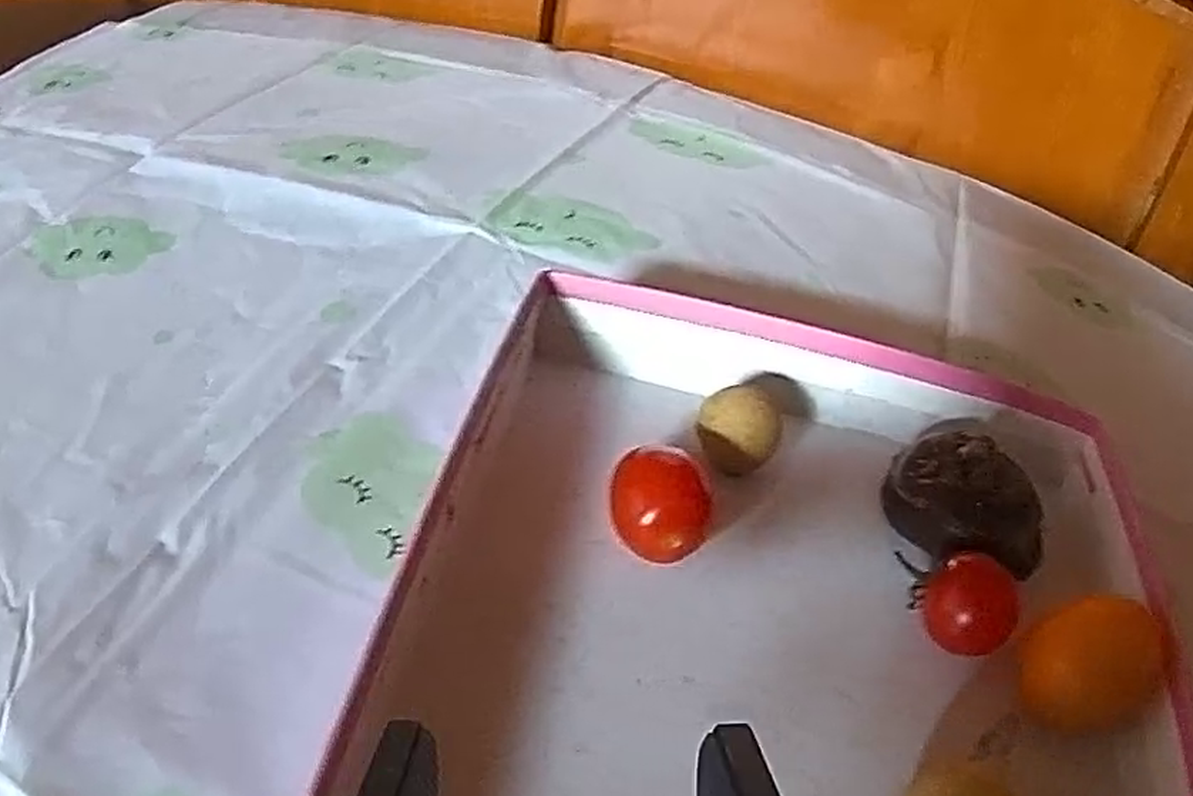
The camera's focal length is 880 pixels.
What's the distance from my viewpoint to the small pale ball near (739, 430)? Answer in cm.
Somewhere near 23.1 centimeters.
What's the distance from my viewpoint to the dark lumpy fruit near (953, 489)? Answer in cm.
Somewhere near 21.7 centimeters.
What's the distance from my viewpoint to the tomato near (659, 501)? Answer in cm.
Somewhere near 20.4 centimeters.
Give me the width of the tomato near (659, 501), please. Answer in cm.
Probably around 2.4 centimeters.
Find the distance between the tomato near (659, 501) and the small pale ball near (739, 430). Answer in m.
My estimate is 0.041 meters.
